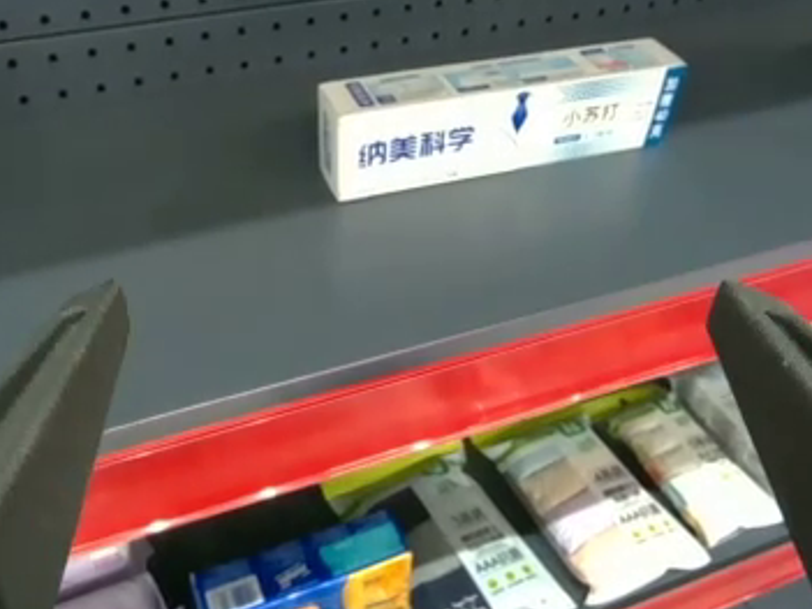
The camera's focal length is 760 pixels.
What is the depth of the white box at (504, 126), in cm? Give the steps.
Real span ≈ 6.7 cm
Opposite edges: (494, 58), (511, 170)
Apparent span = √((511 − 494)² + (170 − 58)²) = 113 px
Distance = focal length × real span ÷ apparent span = 760 × 6.7 ÷ 113 = 45.1 cm
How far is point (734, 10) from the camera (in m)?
0.663
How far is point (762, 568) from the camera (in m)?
0.760
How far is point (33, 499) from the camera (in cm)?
8.9
